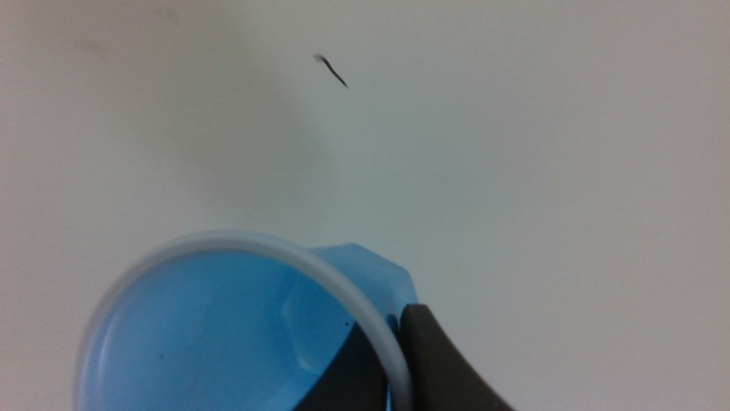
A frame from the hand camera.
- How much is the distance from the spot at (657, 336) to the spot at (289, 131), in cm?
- I'd say 16.6 centimetres.
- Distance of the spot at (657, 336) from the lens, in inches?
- Roughly 8.0 inches from the viewpoint.
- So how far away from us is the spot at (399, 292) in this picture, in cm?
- 20.7 centimetres, roughly.
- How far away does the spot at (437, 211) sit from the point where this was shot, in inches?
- Close to 8.1 inches.
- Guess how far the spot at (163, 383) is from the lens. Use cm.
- Somewhere near 15.0 centimetres.
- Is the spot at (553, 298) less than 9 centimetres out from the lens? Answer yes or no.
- no
